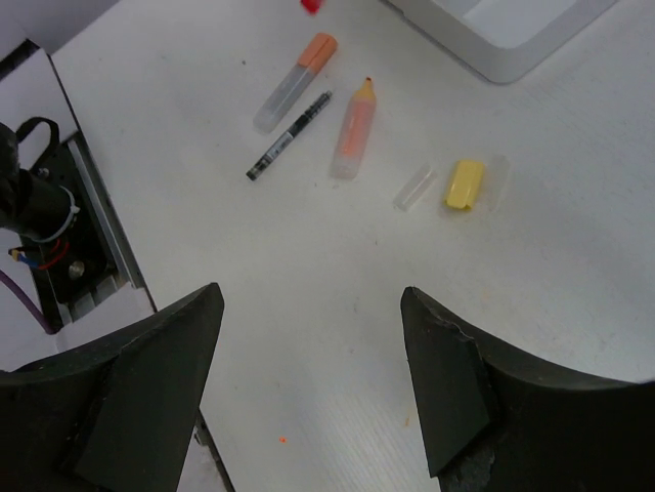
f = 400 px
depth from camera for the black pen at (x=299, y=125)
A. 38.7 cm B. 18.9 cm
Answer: A
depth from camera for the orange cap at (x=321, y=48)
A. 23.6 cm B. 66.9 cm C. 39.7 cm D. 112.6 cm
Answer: C
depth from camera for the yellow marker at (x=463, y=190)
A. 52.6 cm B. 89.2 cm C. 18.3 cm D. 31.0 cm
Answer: D
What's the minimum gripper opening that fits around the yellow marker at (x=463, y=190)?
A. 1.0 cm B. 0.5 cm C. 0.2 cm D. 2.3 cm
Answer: D
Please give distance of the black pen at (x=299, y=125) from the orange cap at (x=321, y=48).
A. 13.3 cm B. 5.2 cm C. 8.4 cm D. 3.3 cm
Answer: C
